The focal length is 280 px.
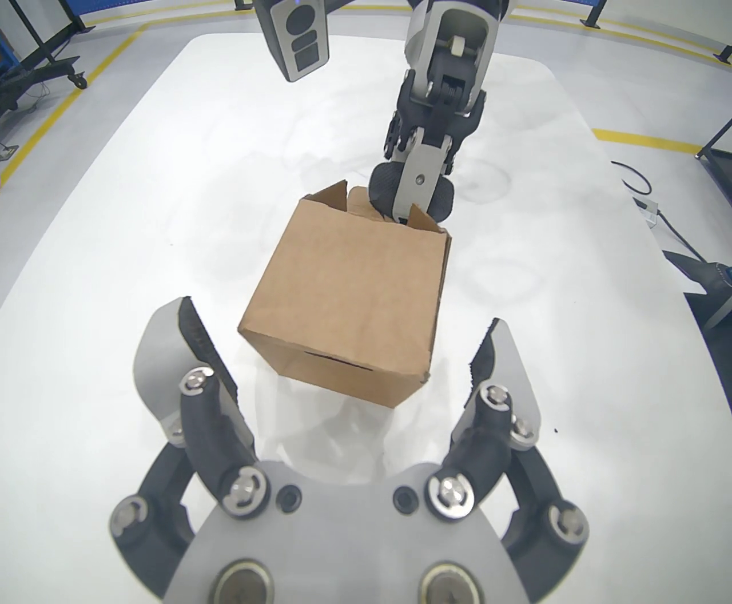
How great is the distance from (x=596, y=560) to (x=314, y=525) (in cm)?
20.2

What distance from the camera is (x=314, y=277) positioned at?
0.398ft

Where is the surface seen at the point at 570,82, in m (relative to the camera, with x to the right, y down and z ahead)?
(1.376, -1.402, 1.560)

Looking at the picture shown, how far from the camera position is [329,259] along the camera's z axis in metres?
0.13

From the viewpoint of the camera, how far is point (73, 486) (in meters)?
0.15

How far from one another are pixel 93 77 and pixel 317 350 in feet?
9.17

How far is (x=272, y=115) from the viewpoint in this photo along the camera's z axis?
0.32 m

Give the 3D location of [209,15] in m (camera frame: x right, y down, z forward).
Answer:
(-1.176, -2.429, 2.069)

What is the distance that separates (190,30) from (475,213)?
2.96 m

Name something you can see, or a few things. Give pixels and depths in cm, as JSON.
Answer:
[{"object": "smooth white table", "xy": [143, 201], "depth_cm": 25.3}, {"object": "carton", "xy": [349, 297], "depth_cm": 11.7}]

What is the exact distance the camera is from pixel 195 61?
14.91 inches

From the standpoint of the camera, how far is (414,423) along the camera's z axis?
6.86 inches

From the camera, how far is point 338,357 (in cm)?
10.5

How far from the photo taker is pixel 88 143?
1.30 m

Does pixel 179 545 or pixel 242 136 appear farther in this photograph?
pixel 242 136

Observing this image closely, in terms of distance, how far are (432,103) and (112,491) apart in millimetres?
284

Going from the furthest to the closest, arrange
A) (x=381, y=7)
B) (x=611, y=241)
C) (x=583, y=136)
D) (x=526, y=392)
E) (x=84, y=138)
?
(x=381, y=7) > (x=84, y=138) > (x=583, y=136) > (x=611, y=241) > (x=526, y=392)

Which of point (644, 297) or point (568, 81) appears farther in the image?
point (568, 81)
